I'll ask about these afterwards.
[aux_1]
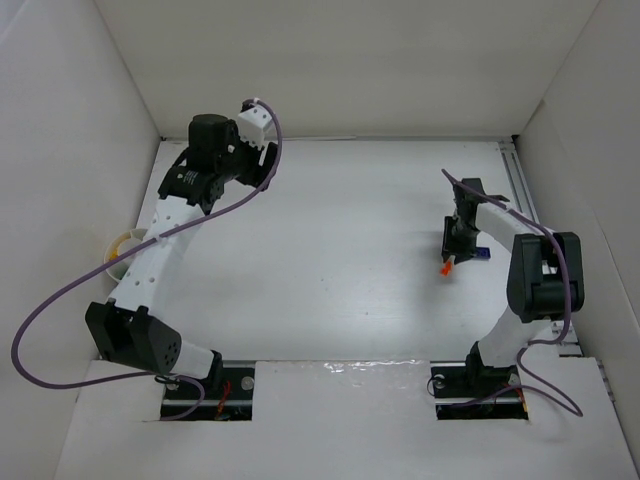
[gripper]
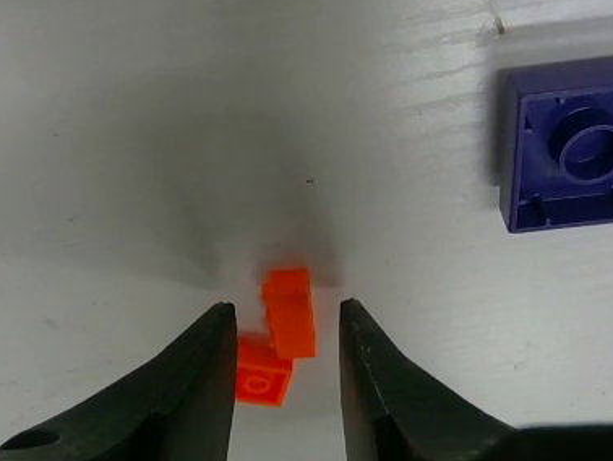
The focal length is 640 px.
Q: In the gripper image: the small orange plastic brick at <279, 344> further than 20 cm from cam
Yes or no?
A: no
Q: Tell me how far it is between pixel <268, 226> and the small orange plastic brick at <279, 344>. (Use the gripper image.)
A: The straight-line distance between pixel <268, 226> and the small orange plastic brick at <279, 344> is 3.2 cm.
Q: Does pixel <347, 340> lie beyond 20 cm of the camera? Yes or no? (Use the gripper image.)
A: no
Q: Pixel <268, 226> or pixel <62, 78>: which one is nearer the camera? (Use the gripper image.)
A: Of pixel <268, 226> and pixel <62, 78>, the camera is closer to pixel <62, 78>.
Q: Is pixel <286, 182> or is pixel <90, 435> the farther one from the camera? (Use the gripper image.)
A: Of pixel <286, 182> and pixel <90, 435>, the one with the larger depth is pixel <286, 182>.
